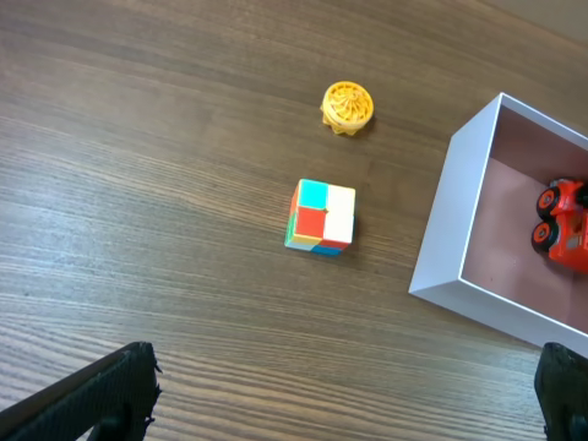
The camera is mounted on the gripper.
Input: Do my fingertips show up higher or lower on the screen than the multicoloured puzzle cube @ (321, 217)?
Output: lower
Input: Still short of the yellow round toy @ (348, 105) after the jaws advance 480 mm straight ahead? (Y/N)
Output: N
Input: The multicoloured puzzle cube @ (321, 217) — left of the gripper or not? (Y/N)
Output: Y
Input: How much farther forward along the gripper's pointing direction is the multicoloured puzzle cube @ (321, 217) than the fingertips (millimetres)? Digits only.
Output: 228
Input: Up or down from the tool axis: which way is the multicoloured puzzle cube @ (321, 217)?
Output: down
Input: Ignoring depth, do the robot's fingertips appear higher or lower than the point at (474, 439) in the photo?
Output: higher
